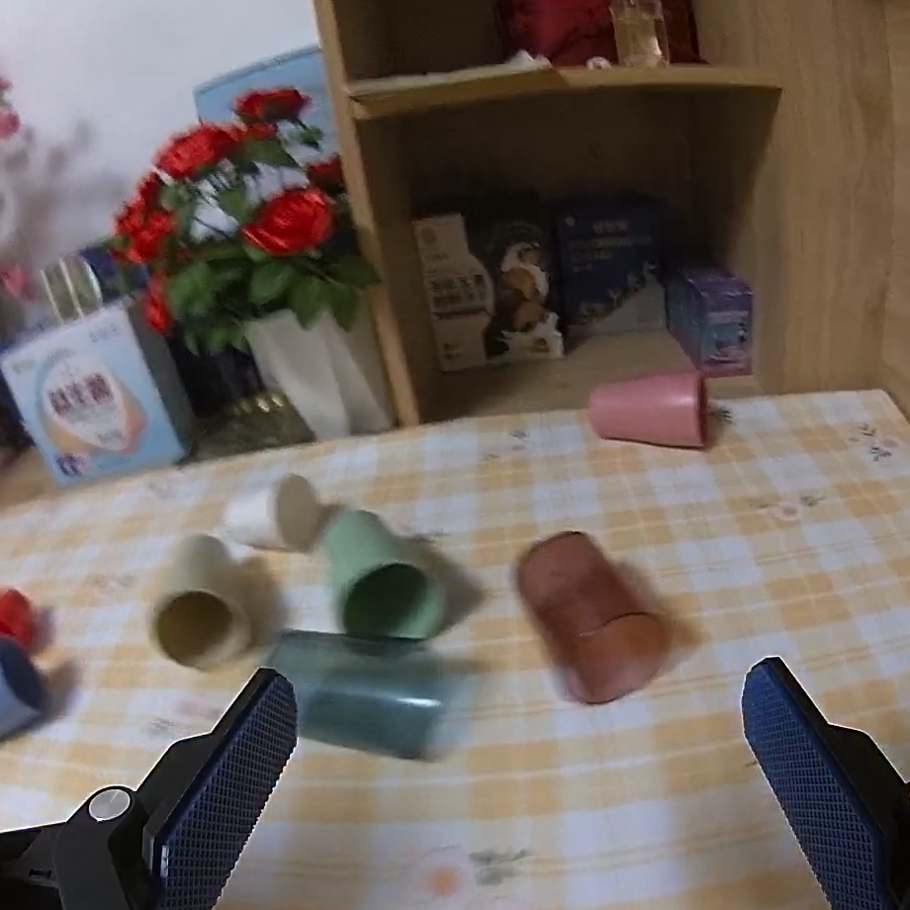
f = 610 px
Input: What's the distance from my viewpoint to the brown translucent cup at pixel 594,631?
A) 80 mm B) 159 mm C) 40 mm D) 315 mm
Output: D
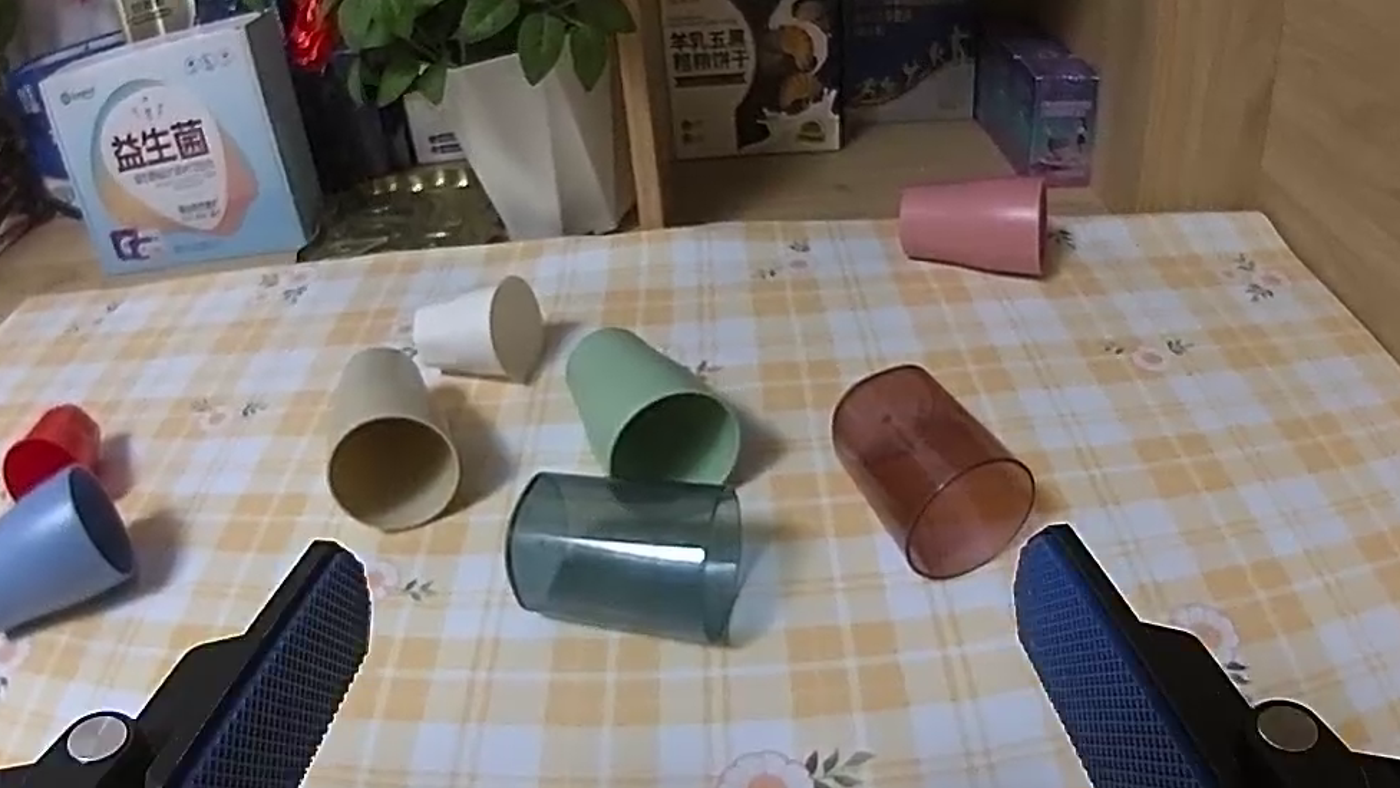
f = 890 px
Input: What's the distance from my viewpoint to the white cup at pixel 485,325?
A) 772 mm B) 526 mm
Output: B
